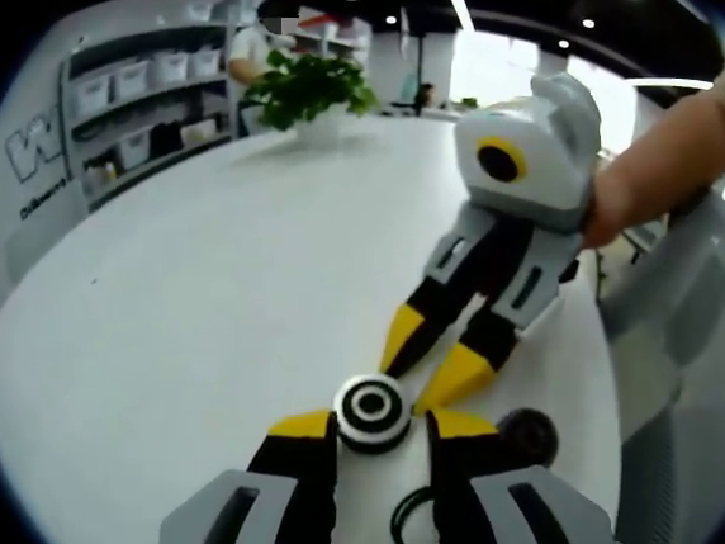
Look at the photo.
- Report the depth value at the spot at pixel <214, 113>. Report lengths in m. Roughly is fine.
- Approximately 2.03 m
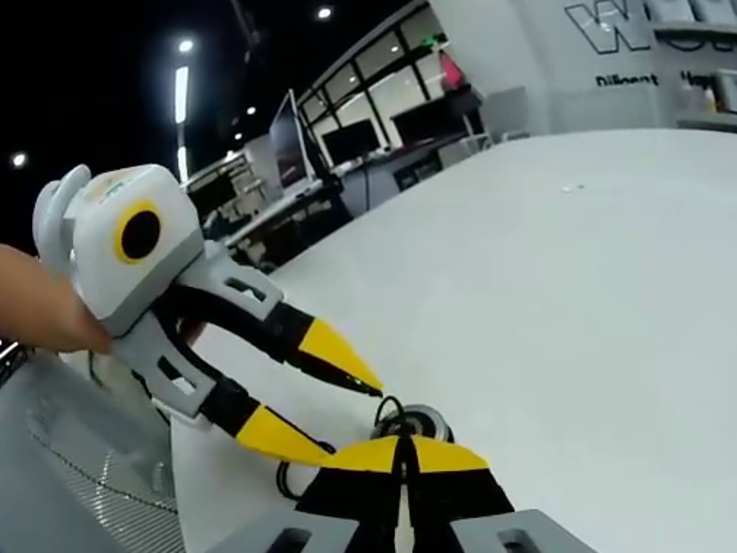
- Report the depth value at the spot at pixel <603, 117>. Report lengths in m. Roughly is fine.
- Approximately 0.72 m
